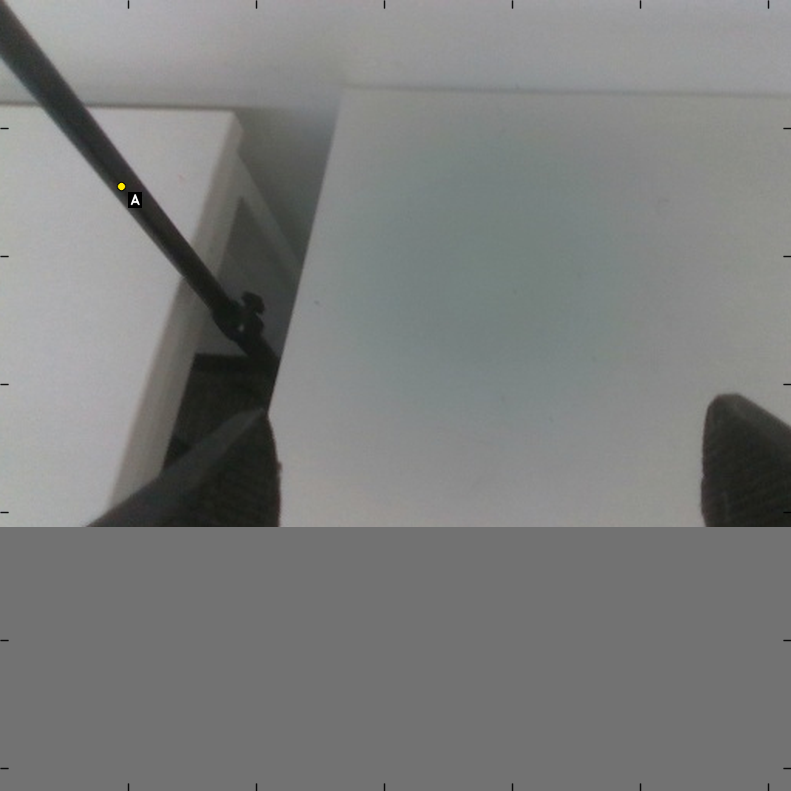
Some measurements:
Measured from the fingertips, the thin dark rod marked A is 428 mm away.
